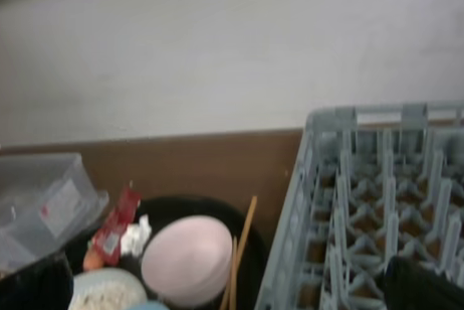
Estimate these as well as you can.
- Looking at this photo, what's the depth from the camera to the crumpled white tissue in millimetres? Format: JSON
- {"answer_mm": 502}
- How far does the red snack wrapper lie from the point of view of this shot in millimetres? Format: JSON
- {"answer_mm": 492}
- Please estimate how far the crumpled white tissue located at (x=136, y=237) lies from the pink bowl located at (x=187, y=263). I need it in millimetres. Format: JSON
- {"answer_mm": 100}
